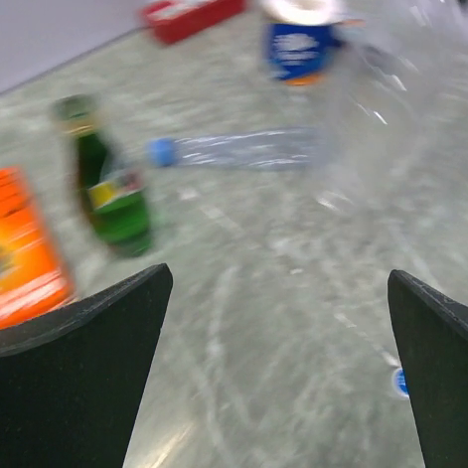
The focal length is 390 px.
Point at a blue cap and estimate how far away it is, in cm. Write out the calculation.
Position in the image: (160, 147)
Opposite edges: (160, 138), (163, 166)
Size in pixels = √((163 - 160)² + (166 - 138)²) = 28 px
True size ≈ 3.3 cm
Distance = focal length · true size / size in pixels = 390 · 3.3 / 28 = 46.0 cm
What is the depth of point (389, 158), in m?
0.551
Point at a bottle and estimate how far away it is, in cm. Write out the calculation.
Position in the image: (109, 189)
Opposite edges: (76, 184), (131, 167)
Size in pixels = √((131 - 76)² + (184 - 167)²) = 58 px
True size ≈ 4.6 cm
Distance = focal length · true size / size in pixels = 390 · 4.6 / 58 = 30.9 cm
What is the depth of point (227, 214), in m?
0.467
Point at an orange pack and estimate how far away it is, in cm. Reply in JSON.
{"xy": [23, 279], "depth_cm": 37.2}
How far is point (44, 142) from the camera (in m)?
0.482
